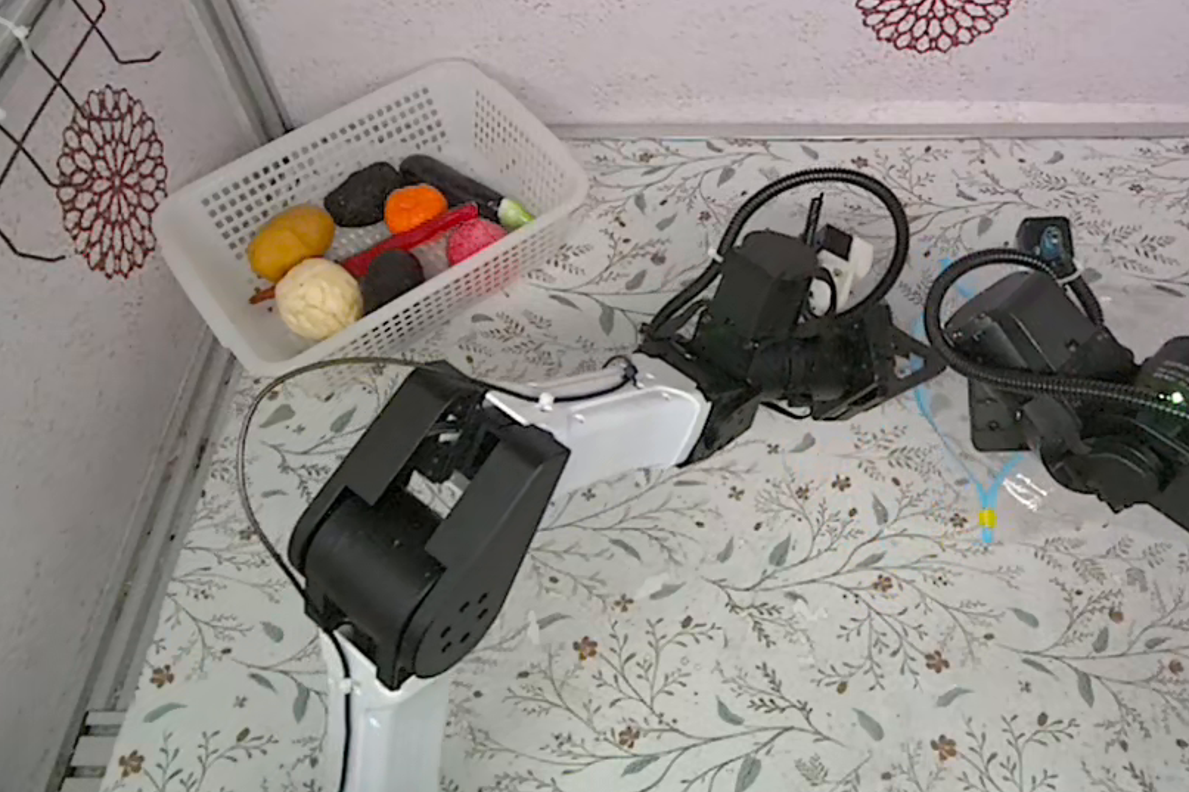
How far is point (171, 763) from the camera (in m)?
0.82
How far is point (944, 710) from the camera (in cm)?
84.5
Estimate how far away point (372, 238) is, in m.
1.13
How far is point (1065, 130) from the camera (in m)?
1.26
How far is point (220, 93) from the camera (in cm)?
117.6
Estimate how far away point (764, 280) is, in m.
0.73
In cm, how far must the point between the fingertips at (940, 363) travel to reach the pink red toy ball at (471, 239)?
46.4
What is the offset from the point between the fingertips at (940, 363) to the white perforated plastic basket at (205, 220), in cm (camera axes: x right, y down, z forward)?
-68.1, -11.9, 16.7
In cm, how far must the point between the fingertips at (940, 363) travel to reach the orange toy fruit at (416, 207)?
55.1
